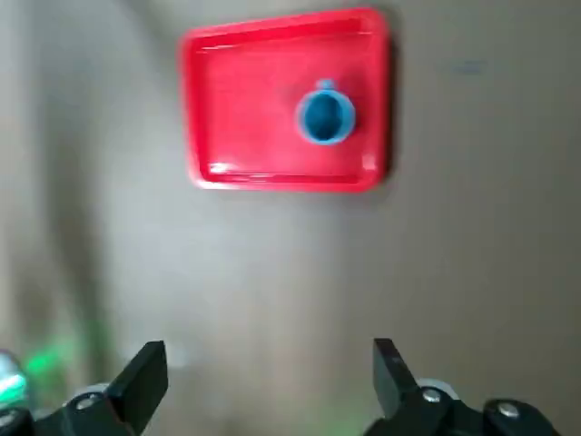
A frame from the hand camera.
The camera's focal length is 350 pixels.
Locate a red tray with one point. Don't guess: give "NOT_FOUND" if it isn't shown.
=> x=286, y=100
